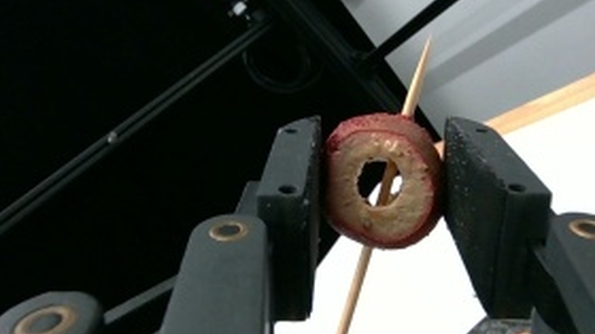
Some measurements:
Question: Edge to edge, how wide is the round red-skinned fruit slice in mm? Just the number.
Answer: 26

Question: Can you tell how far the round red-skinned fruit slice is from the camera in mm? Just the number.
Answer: 107

